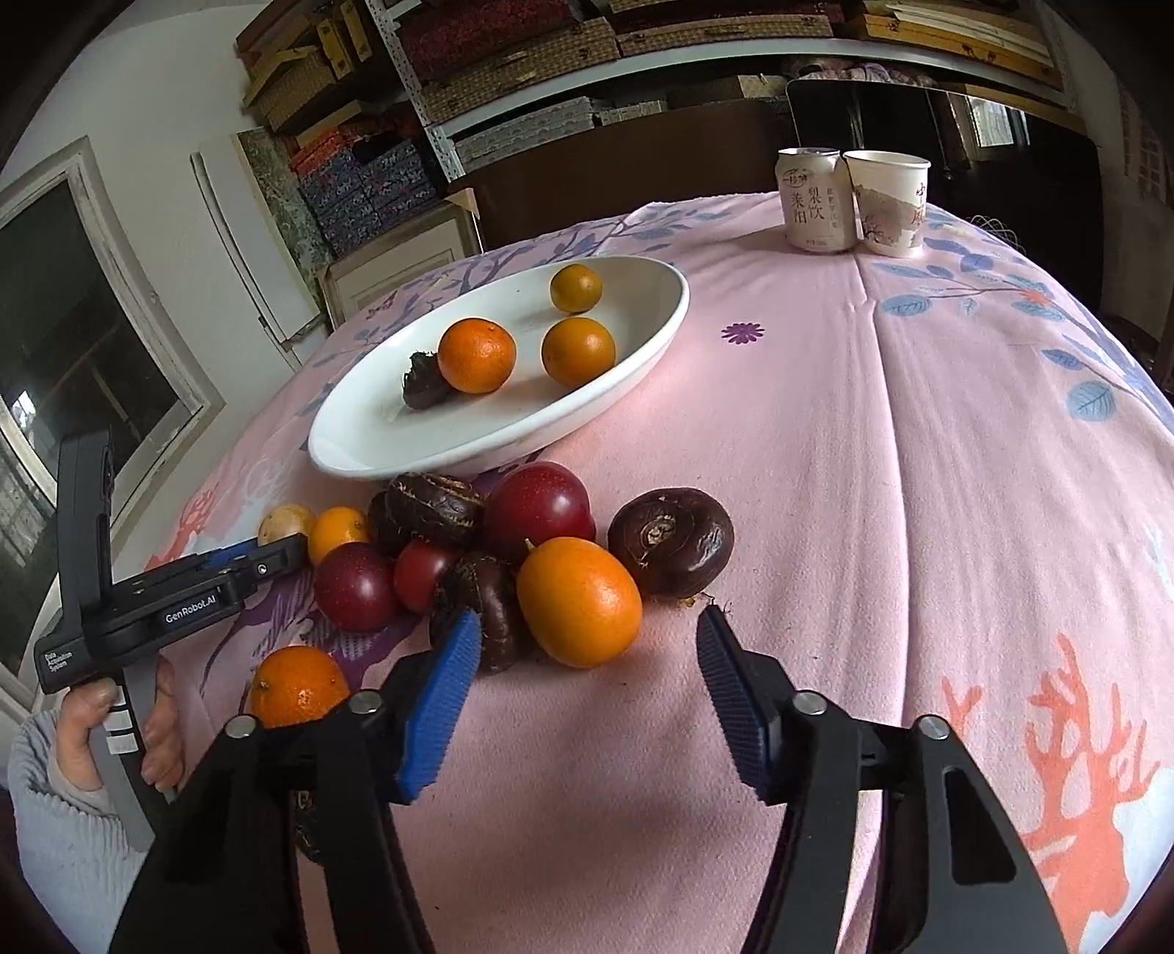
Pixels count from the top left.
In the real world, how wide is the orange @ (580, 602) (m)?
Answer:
0.034 m
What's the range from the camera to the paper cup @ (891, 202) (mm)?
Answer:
224 mm
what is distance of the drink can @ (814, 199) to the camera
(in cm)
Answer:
26.2 cm
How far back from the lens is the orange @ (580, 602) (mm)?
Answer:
121 mm
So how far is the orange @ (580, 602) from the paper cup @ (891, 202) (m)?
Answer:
0.353 m
